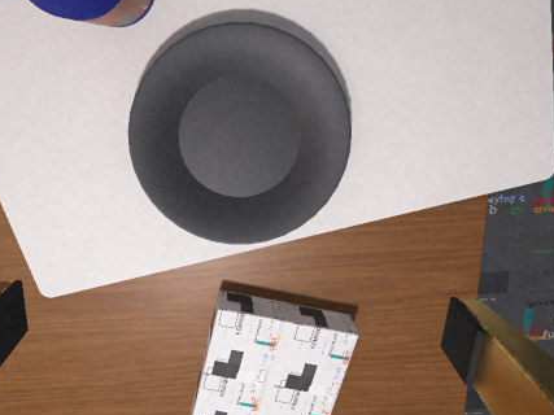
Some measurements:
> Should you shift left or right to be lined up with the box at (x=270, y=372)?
right
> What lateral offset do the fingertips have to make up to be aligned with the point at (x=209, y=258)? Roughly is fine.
0.03 meters to the left
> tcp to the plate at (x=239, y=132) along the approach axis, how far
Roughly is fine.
0.29 meters
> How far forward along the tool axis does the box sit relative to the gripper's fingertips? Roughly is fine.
0.26 meters
